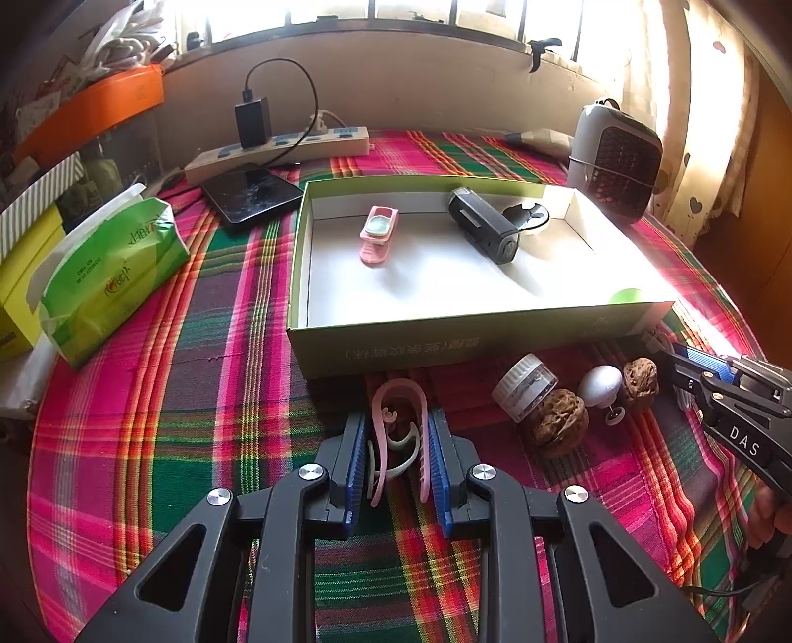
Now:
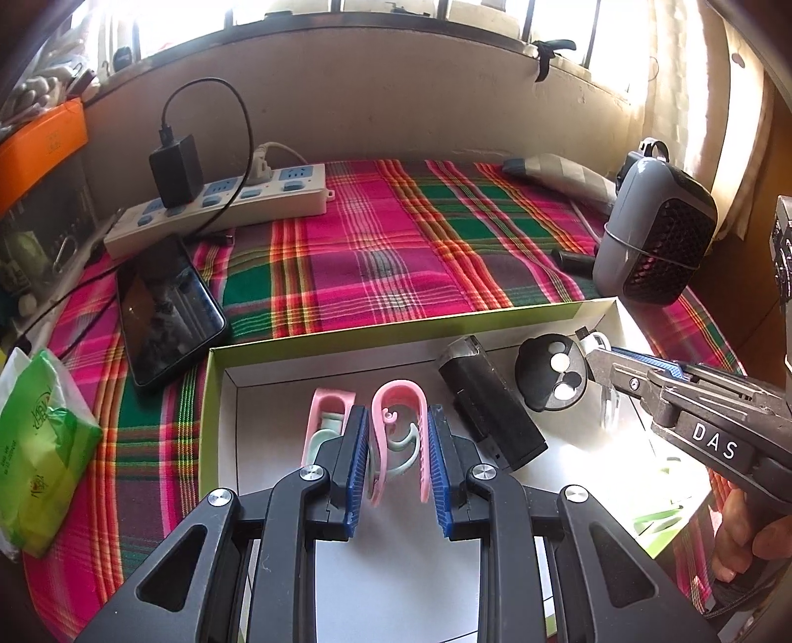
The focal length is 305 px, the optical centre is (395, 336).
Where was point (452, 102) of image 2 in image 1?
[462, 89]
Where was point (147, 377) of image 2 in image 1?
[240, 219]
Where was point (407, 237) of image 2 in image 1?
[428, 167]
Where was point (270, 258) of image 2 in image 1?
[332, 172]
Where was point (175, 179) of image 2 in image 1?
[254, 126]
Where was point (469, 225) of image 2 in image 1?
[474, 166]
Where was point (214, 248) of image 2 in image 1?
[284, 171]
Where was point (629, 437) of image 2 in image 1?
[599, 274]
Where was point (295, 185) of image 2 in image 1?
[347, 135]
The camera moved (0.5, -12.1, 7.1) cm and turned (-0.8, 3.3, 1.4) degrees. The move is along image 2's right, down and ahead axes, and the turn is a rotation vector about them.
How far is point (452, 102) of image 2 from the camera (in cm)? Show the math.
Same point in image 1: (462, 89)
Lens distortion: too large to triangulate
Depth by eye ≈ 33.5 cm
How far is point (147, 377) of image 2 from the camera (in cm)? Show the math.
Same point in image 1: (240, 219)
Lens distortion: too large to triangulate
Depth by eye ≈ 13.6 cm
